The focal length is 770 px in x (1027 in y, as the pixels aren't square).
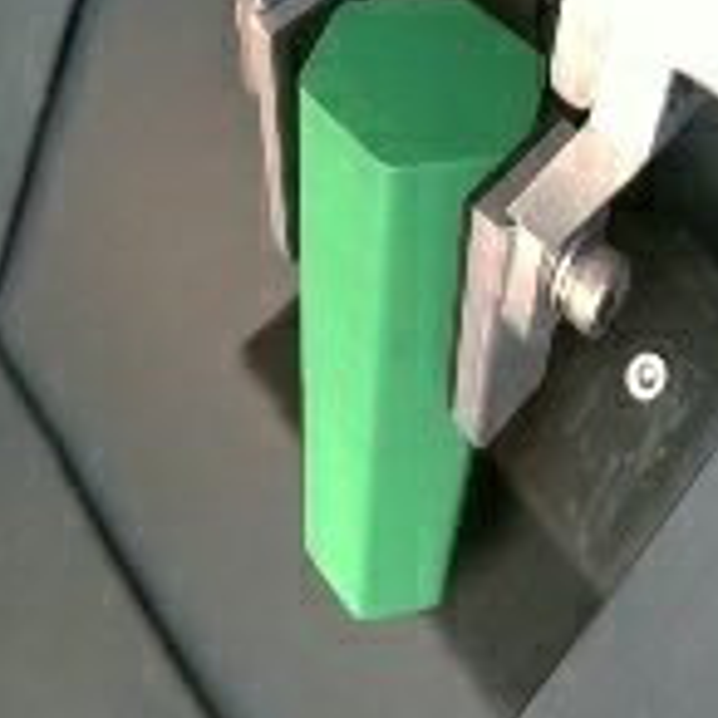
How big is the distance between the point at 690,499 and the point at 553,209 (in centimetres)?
13.0

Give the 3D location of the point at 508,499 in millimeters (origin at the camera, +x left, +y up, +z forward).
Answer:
(-45, -32, 228)

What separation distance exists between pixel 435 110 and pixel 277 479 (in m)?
0.181

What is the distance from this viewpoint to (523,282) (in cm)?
11.0

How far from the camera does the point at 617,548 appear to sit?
0.213 m

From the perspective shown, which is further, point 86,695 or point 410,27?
point 86,695

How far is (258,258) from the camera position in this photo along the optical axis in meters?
0.288

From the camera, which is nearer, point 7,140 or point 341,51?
point 341,51

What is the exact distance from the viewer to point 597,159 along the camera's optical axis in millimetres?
105

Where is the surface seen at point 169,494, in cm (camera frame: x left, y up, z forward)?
(8.0, -4.3, 32.2)

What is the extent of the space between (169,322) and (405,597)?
0.167m

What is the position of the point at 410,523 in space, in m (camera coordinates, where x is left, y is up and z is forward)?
(-0.011, -0.027, 0.167)

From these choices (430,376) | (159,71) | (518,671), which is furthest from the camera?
(159,71)

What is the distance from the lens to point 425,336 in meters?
0.137

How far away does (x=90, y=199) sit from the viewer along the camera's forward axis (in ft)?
1.106

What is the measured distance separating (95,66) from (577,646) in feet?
0.844

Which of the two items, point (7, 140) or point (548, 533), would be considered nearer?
point (548, 533)

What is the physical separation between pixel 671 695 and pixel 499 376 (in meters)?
0.129

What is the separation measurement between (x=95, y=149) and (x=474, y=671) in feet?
0.761

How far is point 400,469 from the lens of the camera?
156mm

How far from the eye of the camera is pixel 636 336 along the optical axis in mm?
208

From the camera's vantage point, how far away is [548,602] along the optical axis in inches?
8.46

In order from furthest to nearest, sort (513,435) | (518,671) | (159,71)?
(159,71) → (513,435) → (518,671)
